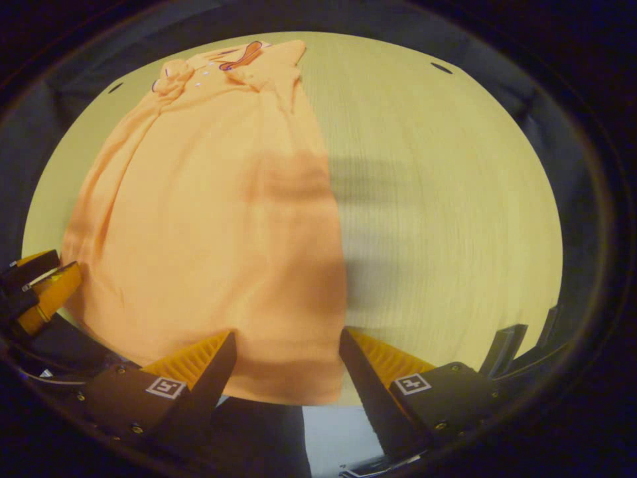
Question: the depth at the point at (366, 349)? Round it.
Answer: Close to 11 cm.

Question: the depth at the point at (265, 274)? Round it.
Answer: Close to 14 cm.

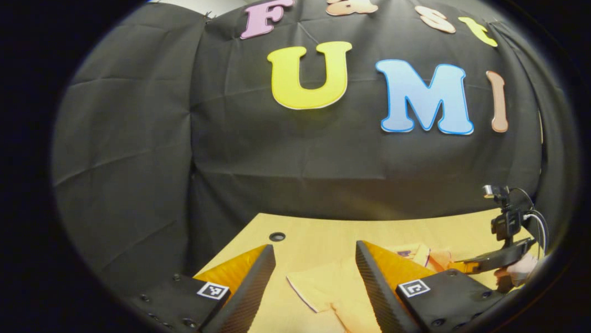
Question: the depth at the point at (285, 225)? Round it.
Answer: Close to 65 cm.

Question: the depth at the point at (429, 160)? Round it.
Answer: Close to 52 cm.

